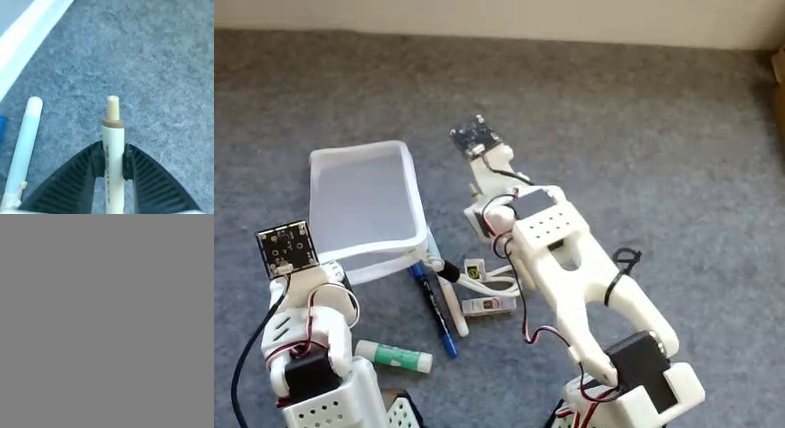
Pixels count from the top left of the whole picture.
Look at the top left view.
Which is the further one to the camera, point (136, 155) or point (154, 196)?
point (136, 155)

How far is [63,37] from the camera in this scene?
0.19 m

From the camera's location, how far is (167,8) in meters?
0.19

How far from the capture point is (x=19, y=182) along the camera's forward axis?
6.66 inches

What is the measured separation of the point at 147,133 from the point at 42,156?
84 millimetres

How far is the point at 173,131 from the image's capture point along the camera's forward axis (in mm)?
177

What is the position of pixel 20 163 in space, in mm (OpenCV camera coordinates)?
(-63, 42, 171)

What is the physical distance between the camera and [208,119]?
177 millimetres

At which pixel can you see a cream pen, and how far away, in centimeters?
(112, 131), 11.8 centimeters

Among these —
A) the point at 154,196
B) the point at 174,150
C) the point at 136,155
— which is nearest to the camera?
the point at 154,196

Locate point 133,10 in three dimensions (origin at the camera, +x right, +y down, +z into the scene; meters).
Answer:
(0.023, -0.084, 0.192)

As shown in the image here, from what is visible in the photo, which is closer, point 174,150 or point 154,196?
point 154,196

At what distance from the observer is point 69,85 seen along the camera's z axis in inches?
7.25

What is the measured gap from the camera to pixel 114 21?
0.623 feet

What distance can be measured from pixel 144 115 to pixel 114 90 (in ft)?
0.11

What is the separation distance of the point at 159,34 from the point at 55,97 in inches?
4.02

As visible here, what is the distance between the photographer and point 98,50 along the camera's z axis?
0.612 feet

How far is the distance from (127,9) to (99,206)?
0.16m
